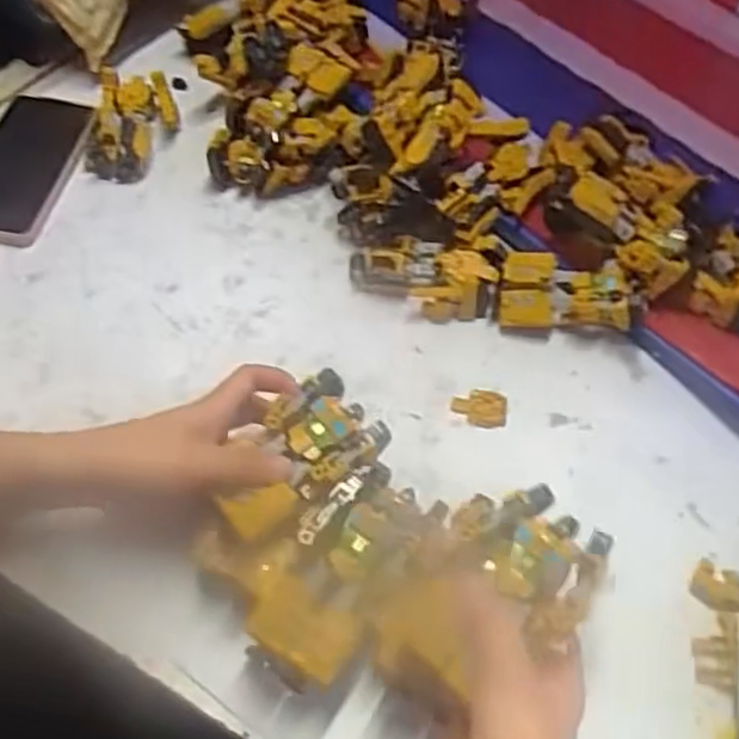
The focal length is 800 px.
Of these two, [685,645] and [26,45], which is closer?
[685,645]

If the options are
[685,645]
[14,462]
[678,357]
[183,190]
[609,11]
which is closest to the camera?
[14,462]

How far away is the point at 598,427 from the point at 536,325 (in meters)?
0.09

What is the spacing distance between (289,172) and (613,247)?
25.4cm

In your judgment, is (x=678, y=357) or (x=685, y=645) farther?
(x=678, y=357)

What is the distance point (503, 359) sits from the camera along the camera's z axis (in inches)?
23.38

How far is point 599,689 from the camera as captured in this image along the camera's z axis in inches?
17.95

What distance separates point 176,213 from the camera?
63.3 cm

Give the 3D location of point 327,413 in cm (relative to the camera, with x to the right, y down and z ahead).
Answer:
(-2.4, 2.5, 45.6)

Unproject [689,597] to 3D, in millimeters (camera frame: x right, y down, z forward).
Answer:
(195, 139, 494)

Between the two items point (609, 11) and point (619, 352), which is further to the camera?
point (609, 11)

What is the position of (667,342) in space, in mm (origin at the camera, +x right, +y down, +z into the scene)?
(213, -19, 584)

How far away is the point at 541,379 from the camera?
0.58m

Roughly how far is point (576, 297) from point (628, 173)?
11.7 cm

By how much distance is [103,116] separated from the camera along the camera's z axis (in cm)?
64.1

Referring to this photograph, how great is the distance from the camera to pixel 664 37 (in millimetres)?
849

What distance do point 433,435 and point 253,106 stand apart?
0.28m

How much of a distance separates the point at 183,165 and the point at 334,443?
1.070 ft

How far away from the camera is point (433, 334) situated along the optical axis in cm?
60.2

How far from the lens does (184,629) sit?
1.465 ft

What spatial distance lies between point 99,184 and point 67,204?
0.04 meters

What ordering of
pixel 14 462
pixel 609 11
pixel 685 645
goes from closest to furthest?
pixel 14 462
pixel 685 645
pixel 609 11

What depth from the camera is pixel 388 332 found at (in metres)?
0.60
